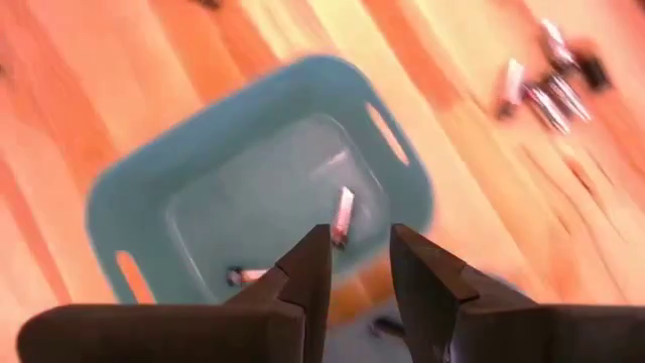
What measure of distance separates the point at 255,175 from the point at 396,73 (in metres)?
0.157

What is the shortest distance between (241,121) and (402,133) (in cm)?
11.9

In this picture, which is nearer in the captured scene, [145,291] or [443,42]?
[145,291]

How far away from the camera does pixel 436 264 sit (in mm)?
74

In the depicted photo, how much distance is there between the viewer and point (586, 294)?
271 millimetres

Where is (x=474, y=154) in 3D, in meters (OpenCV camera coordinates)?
(0.131, -0.026, 0.287)

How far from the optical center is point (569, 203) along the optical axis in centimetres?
28.0

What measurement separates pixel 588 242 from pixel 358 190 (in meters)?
0.201

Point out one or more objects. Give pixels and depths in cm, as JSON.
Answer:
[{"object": "silvery battery", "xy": [343, 217], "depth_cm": 26.7}]

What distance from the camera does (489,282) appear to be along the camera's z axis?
0.216ft

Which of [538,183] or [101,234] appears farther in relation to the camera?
[538,183]

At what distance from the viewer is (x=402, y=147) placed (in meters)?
0.221

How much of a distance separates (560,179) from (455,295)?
0.288 m

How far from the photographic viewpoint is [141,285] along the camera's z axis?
22.0 cm

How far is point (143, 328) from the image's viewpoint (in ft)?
0.113

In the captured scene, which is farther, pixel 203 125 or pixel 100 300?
pixel 100 300

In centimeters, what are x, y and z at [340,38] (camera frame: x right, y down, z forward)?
(1.4, -13.5, 30.1)

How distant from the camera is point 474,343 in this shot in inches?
2.13
